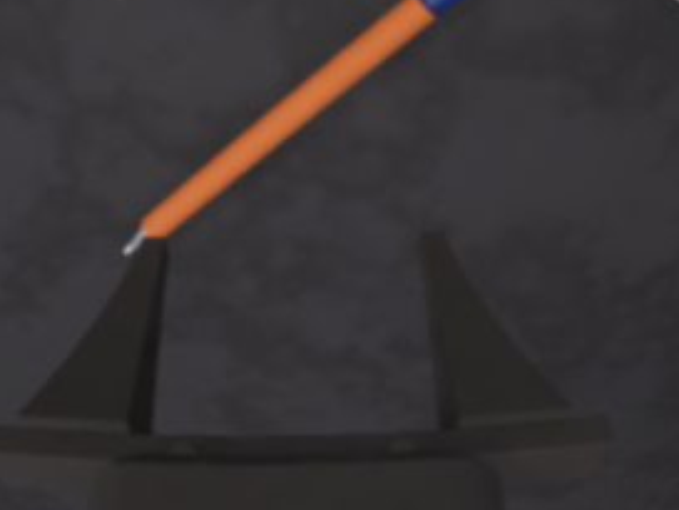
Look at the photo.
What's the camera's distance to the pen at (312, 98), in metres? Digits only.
0.174
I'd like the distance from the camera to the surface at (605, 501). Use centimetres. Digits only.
34.1
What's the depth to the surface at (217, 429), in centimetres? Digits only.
28.8
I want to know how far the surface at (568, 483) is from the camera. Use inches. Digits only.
12.8
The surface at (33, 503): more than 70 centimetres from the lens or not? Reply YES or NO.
NO
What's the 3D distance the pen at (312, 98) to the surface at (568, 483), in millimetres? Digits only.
237
